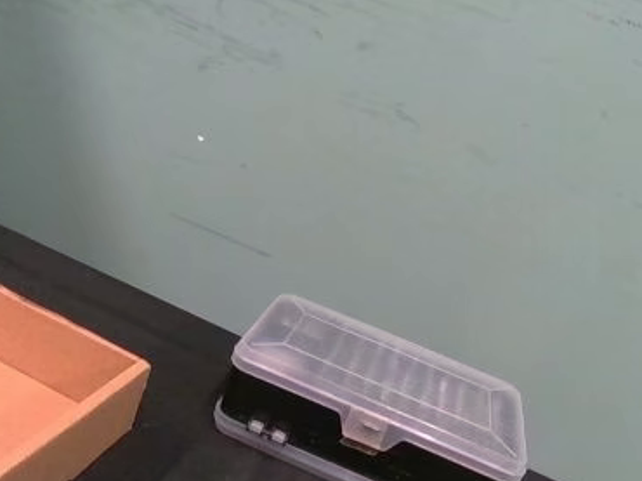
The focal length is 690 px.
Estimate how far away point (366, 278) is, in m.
0.70
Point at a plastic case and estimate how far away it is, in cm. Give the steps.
Position in the image: (375, 410)
Edges: (231, 355), (523, 478)
Apparent span = √((523 - 231)² + (478 - 355)²) = 317 px
Actual span ≈ 15.4 cm
Depth = focal length · actual span / apparent span = 690 · 15.4 / 317 = 33.5 cm
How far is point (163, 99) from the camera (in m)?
0.71
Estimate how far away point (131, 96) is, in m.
0.72
